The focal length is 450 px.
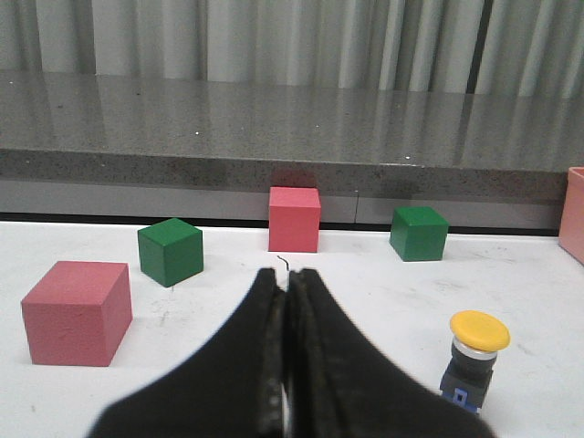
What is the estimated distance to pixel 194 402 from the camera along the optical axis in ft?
0.197

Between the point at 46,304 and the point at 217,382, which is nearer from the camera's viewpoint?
the point at 217,382

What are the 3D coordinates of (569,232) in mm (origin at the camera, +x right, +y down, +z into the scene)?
(344, 42, 560)

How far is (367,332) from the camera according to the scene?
0.409m

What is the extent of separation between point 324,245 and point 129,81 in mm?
718

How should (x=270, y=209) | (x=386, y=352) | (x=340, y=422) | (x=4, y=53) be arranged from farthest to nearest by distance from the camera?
(x=4, y=53)
(x=270, y=209)
(x=386, y=352)
(x=340, y=422)

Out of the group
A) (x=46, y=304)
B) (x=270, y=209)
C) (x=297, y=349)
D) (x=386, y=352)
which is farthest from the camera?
(x=270, y=209)

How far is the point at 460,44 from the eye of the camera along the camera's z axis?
1.133 m

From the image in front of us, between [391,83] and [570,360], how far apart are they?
0.889 m

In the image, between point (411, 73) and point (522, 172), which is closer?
point (522, 172)

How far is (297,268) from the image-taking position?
50.4 centimetres

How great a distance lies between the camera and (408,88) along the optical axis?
3.896 feet

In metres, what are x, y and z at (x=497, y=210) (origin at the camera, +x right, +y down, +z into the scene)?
(0.275, 0.016, 0.604)

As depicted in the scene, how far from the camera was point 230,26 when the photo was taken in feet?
3.559

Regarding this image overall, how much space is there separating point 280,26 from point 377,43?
249 millimetres

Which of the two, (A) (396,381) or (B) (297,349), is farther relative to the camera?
(B) (297,349)

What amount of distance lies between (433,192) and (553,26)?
0.845 meters

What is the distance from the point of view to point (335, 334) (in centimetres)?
8.6

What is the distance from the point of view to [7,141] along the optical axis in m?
0.571

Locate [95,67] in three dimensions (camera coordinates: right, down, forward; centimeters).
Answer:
(-50.1, -33.2, 114.5)

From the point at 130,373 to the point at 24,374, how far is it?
0.079 m

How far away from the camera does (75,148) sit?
56.2 cm

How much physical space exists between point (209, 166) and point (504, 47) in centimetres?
94.0
